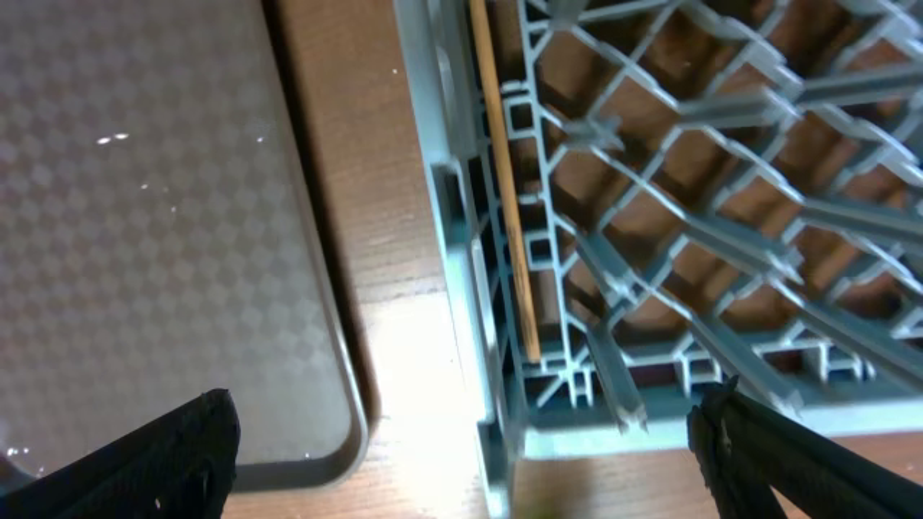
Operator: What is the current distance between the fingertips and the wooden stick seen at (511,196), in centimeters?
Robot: From the fingertips, the distance to the wooden stick seen at (511,196) comes to 15.3 cm.
